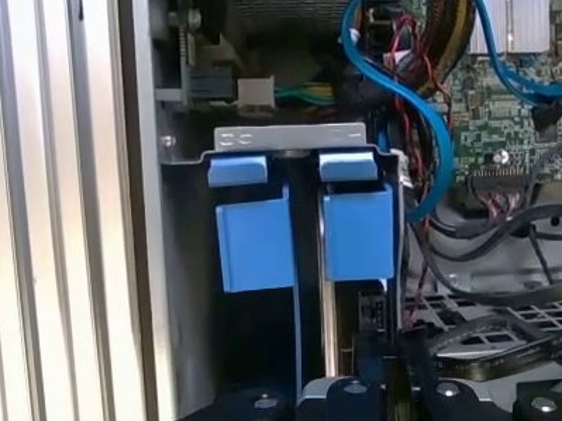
camera to the point @ column 371, row 331 distance pls
Report lengths in centimeters.
17.2 centimetres.

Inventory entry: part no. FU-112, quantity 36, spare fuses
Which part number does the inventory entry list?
FU-112

For this image, determine the depth of the spot at column 534, row 49. Report lengths in centimeters.
28.2 centimetres.

Which has more distance from the camera: the spot at column 427, row 418 or the spot at column 514, row 4?
The spot at column 514, row 4.

Give an estimate of the distance between the point @ column 371, row 331 and the spot at column 165, row 106. Report lengths in centimeters.
9.0 centimetres.

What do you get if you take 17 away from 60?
Taking 17 away from 60 leaves 43.

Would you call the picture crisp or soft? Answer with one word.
Soft

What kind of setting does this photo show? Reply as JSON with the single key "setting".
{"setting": "inside of an open computer case"}

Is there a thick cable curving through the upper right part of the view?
Yes, a thick cable curves through there.

